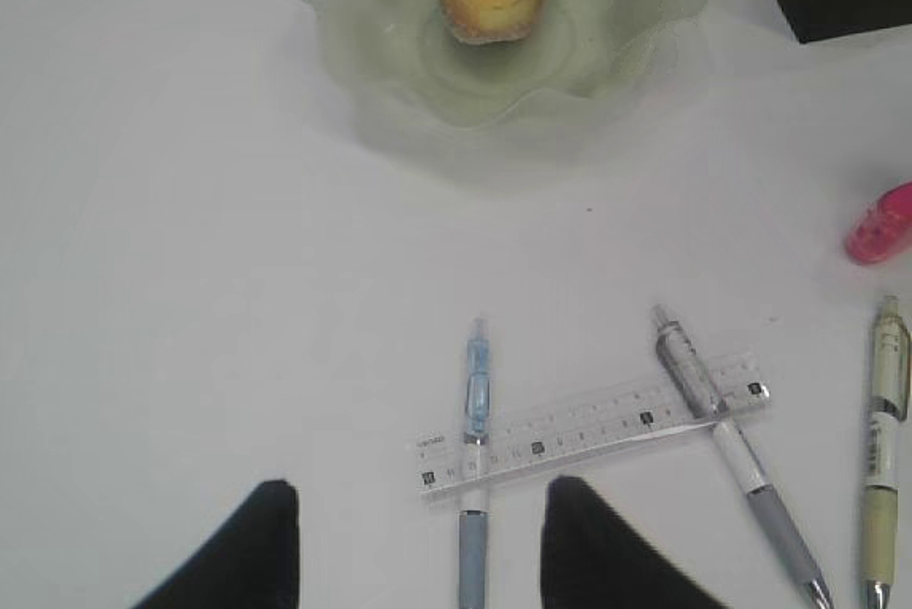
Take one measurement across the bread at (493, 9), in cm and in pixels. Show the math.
Physical size ≈ 5.4 cm
Edges: (442, 9), (541, 9)
Size in the image = 541 − 442 = 99 px
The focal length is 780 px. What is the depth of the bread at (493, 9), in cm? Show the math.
Depth = focal length × physical size / size in the image = 780 × 5.4 / 99 = 42.5 cm
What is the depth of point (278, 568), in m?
0.103
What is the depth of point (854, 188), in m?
0.402
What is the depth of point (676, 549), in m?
0.331
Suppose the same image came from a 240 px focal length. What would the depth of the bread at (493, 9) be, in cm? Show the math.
Depth = focal length × physical size / size in the image = 240 × 5.4 / 99 = 13.1 cm
